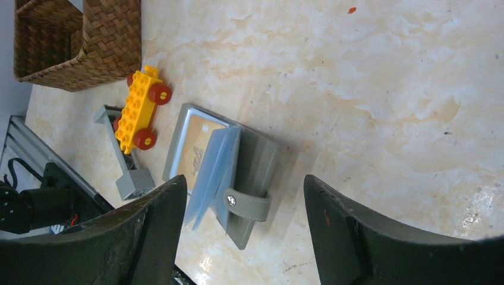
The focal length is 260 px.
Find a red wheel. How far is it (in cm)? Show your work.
Pixel: (160, 91)
Edges: (155, 102), (164, 84)
Apparent size = √((164 - 155)² + (102 - 84)²) = 20 px
Actual size ≈ 2.5 cm
Distance = focal length · actual size / apparent size = 260 · 2.5 / 20 = 32.5 cm
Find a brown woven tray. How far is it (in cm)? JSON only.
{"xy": [81, 62], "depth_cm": 31.4}
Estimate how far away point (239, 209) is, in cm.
21.2
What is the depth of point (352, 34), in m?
0.228
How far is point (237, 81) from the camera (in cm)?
28.7
